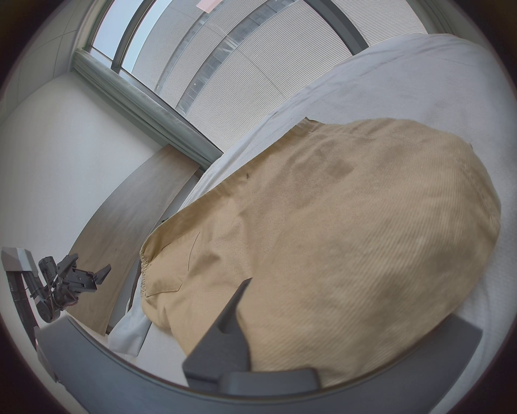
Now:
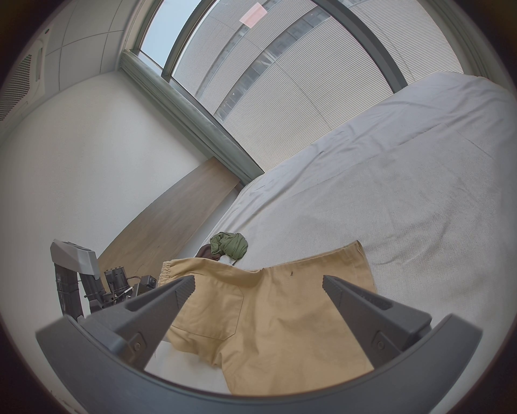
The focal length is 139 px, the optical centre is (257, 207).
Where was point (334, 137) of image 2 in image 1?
[290, 100]
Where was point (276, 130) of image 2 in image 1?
[232, 106]
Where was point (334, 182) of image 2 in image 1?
[285, 128]
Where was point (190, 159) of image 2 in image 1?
[143, 150]
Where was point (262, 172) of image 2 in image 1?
[222, 153]
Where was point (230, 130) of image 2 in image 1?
[183, 113]
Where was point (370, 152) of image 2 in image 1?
[327, 91]
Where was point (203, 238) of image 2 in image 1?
hidden
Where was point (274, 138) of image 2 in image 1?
[230, 115]
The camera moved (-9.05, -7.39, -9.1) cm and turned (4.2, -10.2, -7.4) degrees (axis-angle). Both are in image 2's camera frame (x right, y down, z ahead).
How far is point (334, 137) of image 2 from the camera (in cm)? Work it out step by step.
In image 1: (290, 100)
Lens distortion: too large to triangulate
Depth by eye ~ 67.3 cm
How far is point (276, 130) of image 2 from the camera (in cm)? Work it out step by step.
In image 1: (232, 106)
Lens distortion: too large to triangulate
Depth by eye ~ 112.1 cm
